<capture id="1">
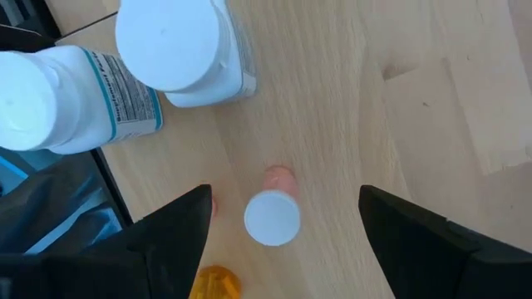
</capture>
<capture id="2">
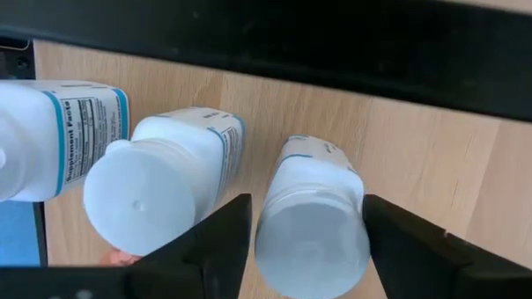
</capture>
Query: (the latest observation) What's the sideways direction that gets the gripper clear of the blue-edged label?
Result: right
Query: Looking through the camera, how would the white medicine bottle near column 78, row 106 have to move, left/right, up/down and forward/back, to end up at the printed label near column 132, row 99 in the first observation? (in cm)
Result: 0 cm to the right / 1 cm up / 4 cm forward
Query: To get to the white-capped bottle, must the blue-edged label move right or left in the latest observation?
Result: right
